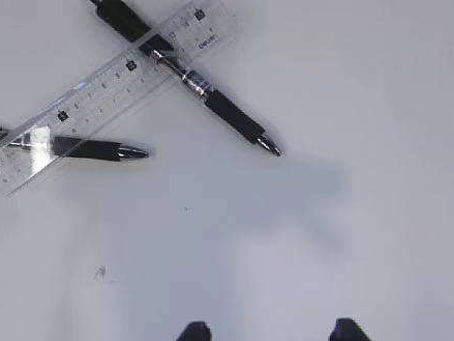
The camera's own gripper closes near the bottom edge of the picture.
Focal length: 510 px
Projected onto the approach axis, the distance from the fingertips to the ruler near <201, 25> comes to 22.1 cm.
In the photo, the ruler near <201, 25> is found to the left of the gripper.
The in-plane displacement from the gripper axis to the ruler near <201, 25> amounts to 3.3 cm left and 5.8 cm up.
